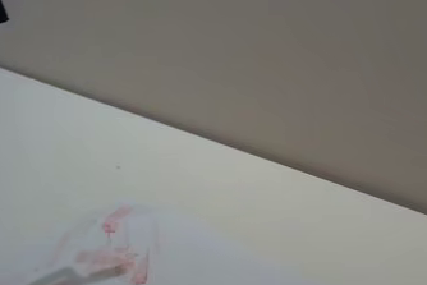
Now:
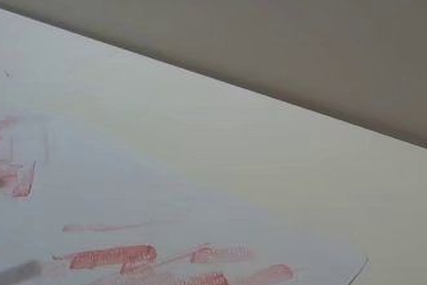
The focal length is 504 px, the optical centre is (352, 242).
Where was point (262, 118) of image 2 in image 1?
[346, 210]
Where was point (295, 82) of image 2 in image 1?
[374, 175]
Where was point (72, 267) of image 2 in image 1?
out of view
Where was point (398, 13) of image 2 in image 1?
out of view
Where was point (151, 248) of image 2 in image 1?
out of view
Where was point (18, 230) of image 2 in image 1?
out of view
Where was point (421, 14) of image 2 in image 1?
out of view
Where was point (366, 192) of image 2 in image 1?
out of view
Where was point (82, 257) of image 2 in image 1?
out of view
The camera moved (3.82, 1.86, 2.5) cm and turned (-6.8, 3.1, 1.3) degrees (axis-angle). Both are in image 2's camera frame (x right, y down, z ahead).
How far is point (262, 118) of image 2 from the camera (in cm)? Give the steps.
Match in image 1: (346, 210)
Lens distortion: small
Without the rotation = (346, 210) rotated by (6.8, -3.1, -1.3) degrees = (317, 150)
Disparity in x = 317 - 262 = 55 px
Pixels from centre = 317 - 352 = -35 px
Depth = (focal length * move right - pixels from centre * move ahead) / disparity = (504 * 3.82 - (-35) * 2.5) / 55 = (1925.28 - (-87.5)) / 55 = 2012.78 / 55 = 36.6 cm
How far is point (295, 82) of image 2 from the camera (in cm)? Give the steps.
Match in image 1: (374, 175)
Lens distortion: small
Without the rotation = (374, 175) rotated by (6.8, -3.1, -1.3) degrees = (345, 113)
Disparity in x = 345 - 295 = 50 px
Pixels from centre = 345 - 352 = -7 px
Depth = (focal length * move right - pixels from centre * move ahead) / disparity = (504 * 3.82 - (-7) * 2.5) / 50 = (1925.28 - (-17.5)) / 50 = 1942.78 / 50 = 38.9 cm
